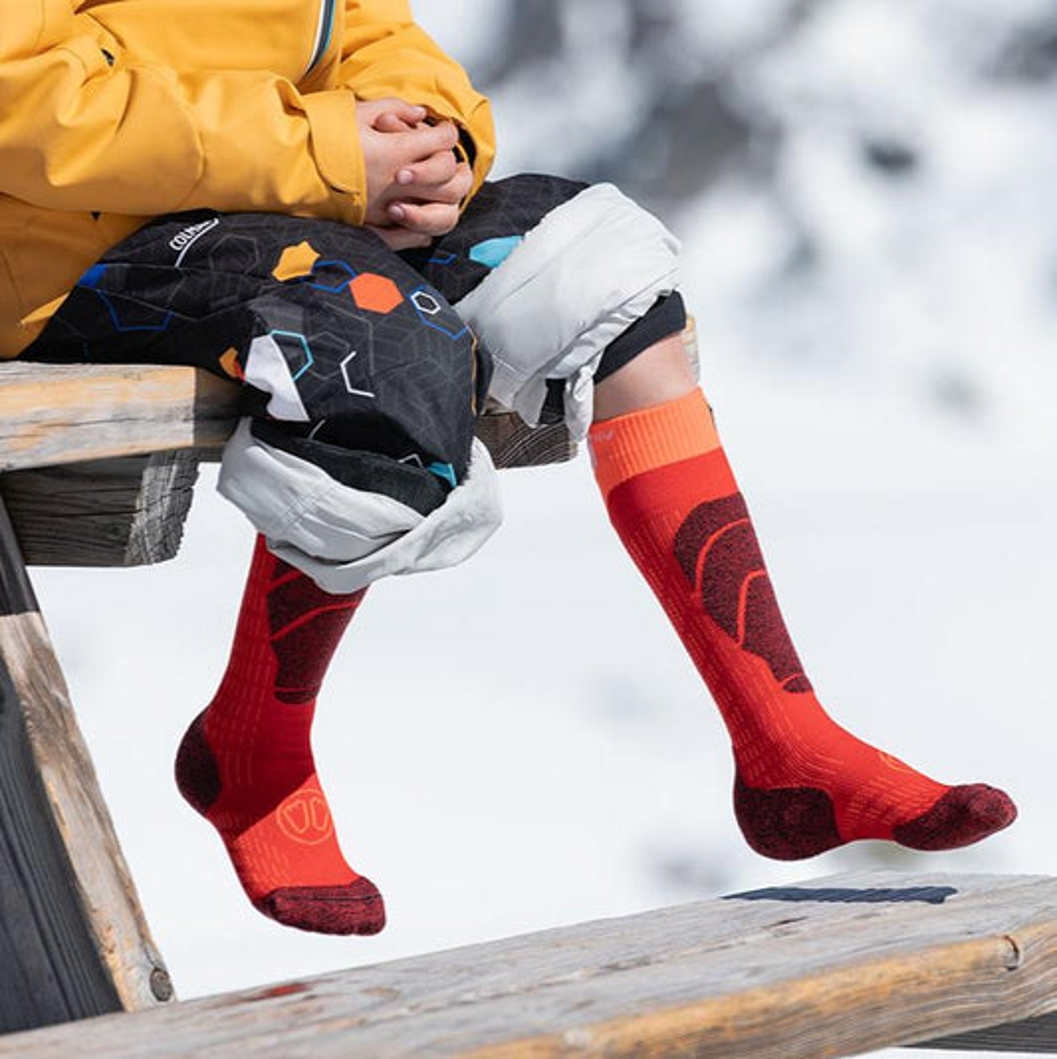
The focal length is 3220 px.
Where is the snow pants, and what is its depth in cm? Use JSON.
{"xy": [369, 355], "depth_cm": 215.3}
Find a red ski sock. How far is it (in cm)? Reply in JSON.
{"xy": [758, 653], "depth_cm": 232.3}
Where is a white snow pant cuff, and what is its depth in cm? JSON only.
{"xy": [353, 516], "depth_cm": 213.6}
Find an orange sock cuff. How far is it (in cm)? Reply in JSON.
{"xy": [651, 439], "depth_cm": 234.7}
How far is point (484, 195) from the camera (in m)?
2.469
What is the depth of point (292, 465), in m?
2.145
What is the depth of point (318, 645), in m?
2.445
